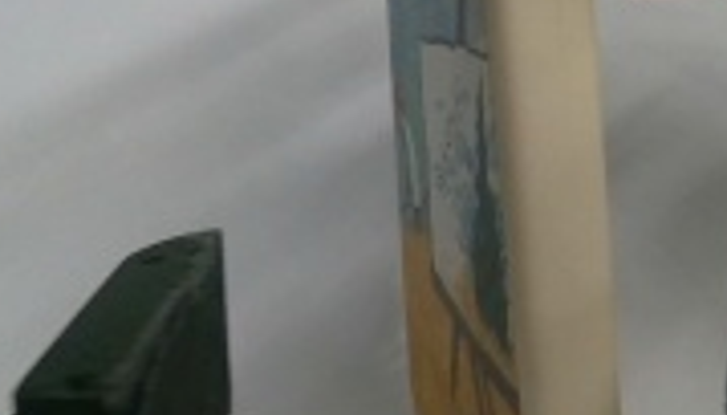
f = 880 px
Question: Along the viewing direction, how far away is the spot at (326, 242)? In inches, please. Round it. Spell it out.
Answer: Nine inches

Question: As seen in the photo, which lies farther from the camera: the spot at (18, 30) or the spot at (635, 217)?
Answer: The spot at (18, 30)

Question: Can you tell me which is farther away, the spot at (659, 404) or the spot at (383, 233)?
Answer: The spot at (383, 233)

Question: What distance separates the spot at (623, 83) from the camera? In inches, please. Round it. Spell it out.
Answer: Ten inches

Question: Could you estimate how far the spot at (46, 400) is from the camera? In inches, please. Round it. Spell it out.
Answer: Three inches

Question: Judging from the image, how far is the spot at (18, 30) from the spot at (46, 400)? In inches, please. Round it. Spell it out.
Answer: Nine inches

